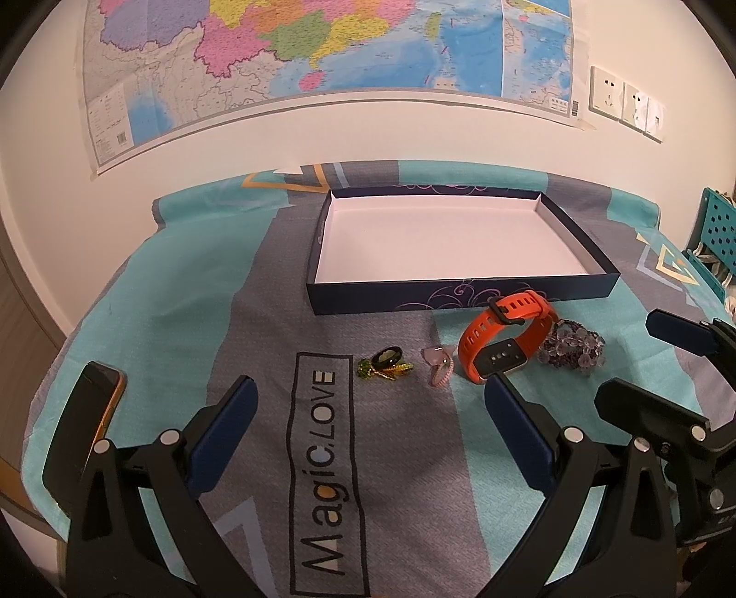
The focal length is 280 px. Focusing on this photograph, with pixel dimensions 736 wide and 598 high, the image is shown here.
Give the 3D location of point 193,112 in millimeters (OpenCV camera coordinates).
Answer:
(-282, -294, 312)

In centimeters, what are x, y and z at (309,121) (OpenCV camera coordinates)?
(-8.8, -25.4, 34.7)

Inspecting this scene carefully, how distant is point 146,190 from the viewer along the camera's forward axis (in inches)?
15.32

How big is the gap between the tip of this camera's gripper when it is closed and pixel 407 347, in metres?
0.071

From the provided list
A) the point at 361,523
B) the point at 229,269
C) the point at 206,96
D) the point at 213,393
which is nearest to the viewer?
the point at 361,523

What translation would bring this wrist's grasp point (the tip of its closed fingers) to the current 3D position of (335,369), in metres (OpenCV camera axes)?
(-0.023, 0.014, 0.054)

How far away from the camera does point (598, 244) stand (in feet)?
0.952

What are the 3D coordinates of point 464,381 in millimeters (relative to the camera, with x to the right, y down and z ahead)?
(62, 55, 173)

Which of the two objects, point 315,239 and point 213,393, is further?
point 315,239

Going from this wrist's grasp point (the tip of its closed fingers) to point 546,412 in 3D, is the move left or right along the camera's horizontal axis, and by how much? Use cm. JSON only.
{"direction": "right", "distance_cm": 5.7}

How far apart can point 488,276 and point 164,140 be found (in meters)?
0.535

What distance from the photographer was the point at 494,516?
0.105 meters

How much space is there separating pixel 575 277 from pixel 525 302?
0.110m

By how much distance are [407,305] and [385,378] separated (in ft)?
0.209

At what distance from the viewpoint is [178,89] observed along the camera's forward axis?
0.279 metres

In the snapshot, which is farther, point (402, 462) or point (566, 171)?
point (566, 171)

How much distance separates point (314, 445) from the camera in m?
0.143

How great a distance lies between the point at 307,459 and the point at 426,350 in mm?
108

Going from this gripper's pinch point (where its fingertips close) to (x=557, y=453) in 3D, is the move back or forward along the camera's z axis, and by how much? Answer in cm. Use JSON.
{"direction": "back", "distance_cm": 7.4}

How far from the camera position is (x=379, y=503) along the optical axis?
11.8 centimetres

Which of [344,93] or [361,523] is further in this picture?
[344,93]

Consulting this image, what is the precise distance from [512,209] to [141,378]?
46.4 cm

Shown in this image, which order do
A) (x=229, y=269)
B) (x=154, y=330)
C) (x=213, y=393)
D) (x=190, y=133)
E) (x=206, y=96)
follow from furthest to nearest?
(x=190, y=133) > (x=206, y=96) > (x=229, y=269) > (x=154, y=330) > (x=213, y=393)

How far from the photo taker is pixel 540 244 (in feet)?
0.935

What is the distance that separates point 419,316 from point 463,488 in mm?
131

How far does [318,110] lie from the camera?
0.336 meters

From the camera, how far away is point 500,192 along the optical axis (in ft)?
1.098
